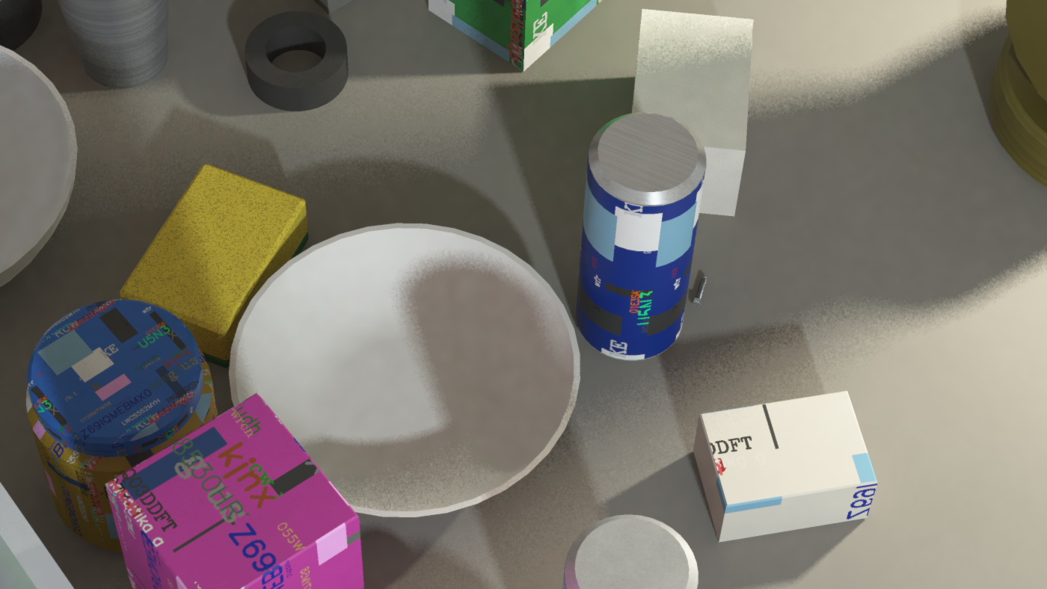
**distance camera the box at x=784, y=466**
102.1 cm

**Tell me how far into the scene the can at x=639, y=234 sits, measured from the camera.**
100.3 cm

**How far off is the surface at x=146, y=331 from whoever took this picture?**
97.7 cm

